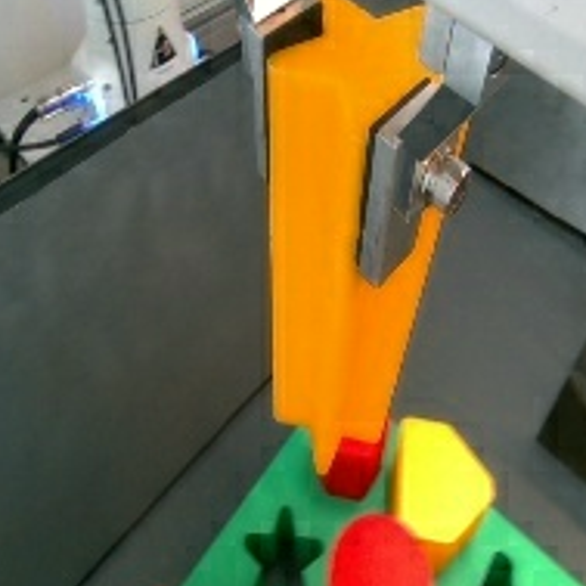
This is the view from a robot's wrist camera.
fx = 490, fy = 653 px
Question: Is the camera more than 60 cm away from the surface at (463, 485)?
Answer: No.

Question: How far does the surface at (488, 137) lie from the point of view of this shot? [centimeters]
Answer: 62.1

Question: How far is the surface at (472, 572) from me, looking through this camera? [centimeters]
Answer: 32.6

